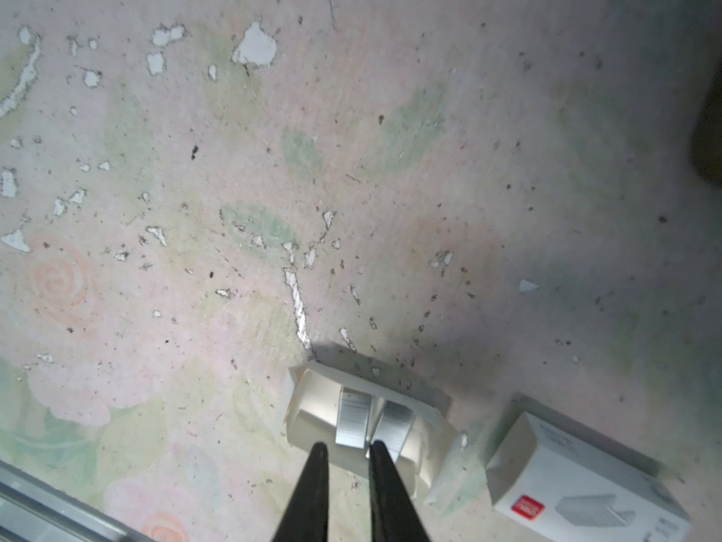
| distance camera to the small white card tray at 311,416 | 13 centimeters. |
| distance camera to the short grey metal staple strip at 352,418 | 12 centimeters. |
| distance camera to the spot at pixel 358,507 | 13 centimeters. |
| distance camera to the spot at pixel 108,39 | 12 centimeters. |
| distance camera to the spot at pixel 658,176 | 10 centimeters. |
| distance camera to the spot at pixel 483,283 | 12 centimeters. |
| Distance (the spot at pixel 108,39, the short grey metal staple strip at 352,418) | 17 centimeters. |
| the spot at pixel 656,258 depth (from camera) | 11 centimeters. |
